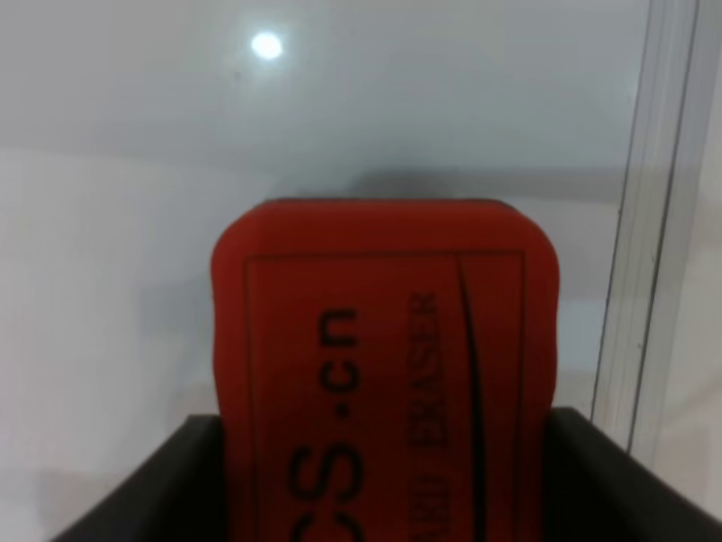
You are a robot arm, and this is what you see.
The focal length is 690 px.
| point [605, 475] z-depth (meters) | 0.09 |
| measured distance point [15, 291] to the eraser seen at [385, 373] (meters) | 0.11 |
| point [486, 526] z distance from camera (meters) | 0.11 |
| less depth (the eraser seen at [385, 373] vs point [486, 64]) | eraser seen at [385, 373] |
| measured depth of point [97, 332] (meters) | 0.17 |
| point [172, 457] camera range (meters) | 0.10 |
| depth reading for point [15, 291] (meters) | 0.17 |
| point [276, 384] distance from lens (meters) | 0.11 |
